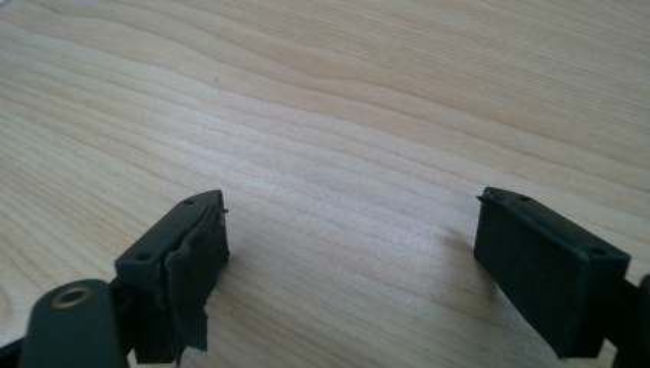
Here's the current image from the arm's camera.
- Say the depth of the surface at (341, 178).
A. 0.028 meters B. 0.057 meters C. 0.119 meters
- C. 0.119 meters
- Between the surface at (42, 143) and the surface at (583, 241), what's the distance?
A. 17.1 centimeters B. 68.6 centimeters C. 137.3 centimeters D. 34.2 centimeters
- A. 17.1 centimeters
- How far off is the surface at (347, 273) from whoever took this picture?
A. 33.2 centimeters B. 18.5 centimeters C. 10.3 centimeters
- C. 10.3 centimeters
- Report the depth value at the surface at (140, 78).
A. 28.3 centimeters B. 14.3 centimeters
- B. 14.3 centimeters
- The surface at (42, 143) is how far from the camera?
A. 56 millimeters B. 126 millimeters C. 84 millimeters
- B. 126 millimeters
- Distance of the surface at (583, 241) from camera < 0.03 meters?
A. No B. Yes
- A. No
